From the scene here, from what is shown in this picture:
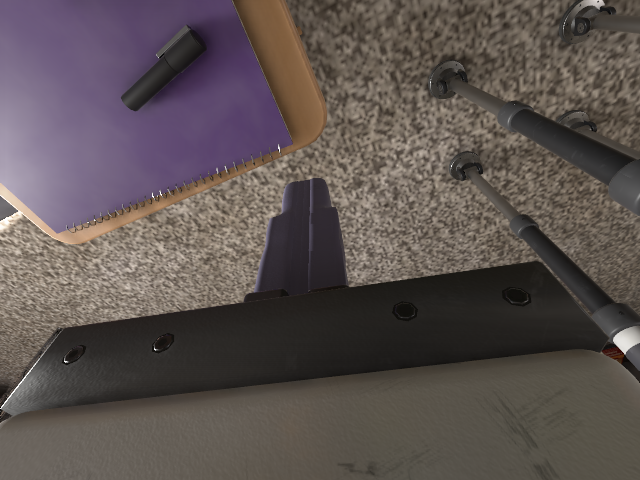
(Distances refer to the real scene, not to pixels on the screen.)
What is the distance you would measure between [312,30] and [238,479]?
933 mm

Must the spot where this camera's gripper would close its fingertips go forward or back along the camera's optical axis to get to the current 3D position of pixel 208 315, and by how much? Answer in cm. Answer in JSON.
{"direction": "back", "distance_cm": 8.3}

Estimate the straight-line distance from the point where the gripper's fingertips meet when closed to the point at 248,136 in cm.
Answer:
15.6

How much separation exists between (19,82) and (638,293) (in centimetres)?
209.0

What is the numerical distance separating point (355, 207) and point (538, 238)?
57.2 centimetres

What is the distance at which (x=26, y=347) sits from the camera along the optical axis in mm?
1575

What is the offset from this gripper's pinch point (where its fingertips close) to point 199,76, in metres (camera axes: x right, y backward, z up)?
(-0.092, -0.095, 0.111)

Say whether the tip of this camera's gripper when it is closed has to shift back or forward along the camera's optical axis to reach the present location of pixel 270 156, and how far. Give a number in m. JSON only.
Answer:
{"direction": "forward", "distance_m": 0.149}

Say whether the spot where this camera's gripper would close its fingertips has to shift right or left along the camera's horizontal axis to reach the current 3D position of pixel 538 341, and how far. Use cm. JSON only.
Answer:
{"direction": "right", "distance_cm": 4.1}

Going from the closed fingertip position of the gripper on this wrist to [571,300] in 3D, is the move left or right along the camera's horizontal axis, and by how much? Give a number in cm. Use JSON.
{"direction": "right", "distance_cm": 5.1}

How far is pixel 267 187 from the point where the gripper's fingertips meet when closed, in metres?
0.927

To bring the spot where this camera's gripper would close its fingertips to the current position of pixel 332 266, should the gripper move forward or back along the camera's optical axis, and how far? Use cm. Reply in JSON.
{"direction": "back", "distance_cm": 5.9}

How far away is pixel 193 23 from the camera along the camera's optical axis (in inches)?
8.87

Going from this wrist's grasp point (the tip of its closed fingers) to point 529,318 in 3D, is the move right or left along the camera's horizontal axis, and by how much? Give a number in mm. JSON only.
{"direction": "right", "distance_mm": 42}

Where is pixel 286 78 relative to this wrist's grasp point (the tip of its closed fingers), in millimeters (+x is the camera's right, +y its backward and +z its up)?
(-23, -108, 116)

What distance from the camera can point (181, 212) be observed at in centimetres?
110.2

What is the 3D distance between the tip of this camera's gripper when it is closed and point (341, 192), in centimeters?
92.7

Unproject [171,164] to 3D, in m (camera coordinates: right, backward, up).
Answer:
(-0.141, -0.290, 0.072)

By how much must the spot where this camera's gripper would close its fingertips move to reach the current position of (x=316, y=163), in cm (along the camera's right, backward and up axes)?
(-0.6, -84.7, 22.9)

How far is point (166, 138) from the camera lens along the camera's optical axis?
0.275 meters
